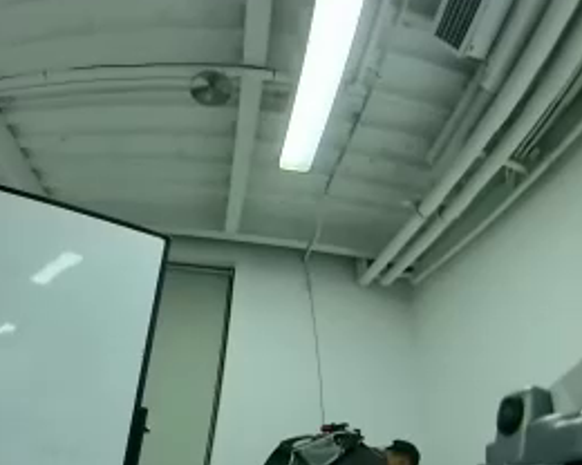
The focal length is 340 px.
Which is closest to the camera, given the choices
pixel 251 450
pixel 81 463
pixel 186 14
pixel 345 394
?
pixel 81 463

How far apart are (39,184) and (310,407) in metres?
2.726

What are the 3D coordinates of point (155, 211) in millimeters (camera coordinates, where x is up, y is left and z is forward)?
(211, 1077, 2688)

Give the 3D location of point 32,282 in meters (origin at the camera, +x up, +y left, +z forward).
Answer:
(-0.104, 0.659, 0.701)

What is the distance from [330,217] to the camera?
9.221ft

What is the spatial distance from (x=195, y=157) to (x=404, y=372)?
2.157 m

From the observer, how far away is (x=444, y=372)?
2348 millimetres

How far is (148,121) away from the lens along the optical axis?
1.990 metres

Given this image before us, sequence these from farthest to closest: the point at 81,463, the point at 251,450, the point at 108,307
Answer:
1. the point at 251,450
2. the point at 108,307
3. the point at 81,463

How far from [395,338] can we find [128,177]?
7.779 ft

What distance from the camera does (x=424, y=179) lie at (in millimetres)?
2490

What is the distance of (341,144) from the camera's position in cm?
225.2

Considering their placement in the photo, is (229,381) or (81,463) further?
(229,381)

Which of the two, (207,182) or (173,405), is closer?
(173,405)

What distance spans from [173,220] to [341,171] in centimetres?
131.2

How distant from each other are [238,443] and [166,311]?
111.5 cm

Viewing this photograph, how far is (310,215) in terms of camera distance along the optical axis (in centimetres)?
278.7

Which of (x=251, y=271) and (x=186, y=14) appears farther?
(x=251, y=271)

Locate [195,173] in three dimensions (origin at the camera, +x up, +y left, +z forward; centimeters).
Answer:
(43.4, 63.6, 238.4)

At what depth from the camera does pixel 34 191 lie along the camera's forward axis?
222.2 centimetres

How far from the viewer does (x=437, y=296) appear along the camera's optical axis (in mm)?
2662

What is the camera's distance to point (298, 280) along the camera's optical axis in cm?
280.6

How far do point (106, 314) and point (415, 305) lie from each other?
261.8cm
